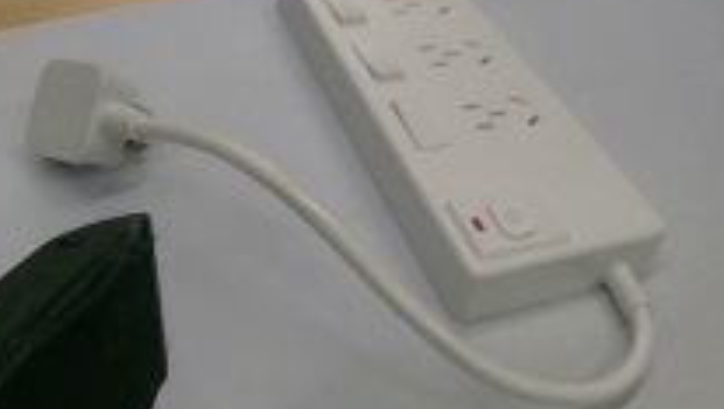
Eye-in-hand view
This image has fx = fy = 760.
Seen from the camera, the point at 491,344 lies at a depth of 256 millimeters.
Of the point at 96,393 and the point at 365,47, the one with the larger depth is the point at 365,47.
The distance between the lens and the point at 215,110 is 328 millimeters.
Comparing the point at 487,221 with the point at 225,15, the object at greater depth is the point at 225,15.
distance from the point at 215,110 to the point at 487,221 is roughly 134 millimeters
